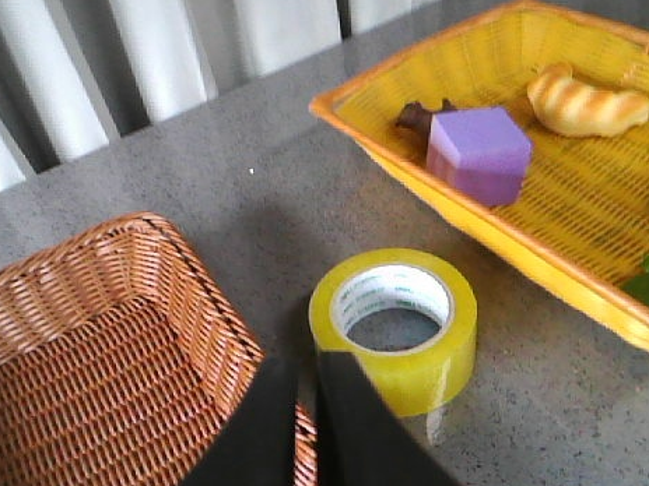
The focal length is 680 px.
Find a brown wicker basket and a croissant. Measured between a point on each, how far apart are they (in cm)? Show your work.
Brown wicker basket: pixel (49, 395), depth: about 48.4 cm
Croissant: pixel (571, 108), depth: about 59.5 cm
Offset across the image: about 46.2 cm
Depth offset = 59.5 - 48.4 = 11.1 cm
Straight-line distance = sqrt(offset across the image^2 + depth offset^2) = sqrt(46.2^2 + 11.1^2) = 47.5 cm
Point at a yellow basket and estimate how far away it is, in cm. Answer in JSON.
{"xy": [599, 205], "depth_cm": 53.6}
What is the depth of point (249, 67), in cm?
76.6
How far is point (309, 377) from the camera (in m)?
0.474
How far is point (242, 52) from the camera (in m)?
0.750
